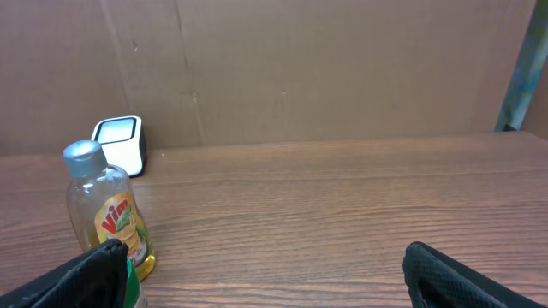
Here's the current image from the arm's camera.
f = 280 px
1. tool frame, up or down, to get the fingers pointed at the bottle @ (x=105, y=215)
Down.
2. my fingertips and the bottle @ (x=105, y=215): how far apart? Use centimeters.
23.3 centimeters.
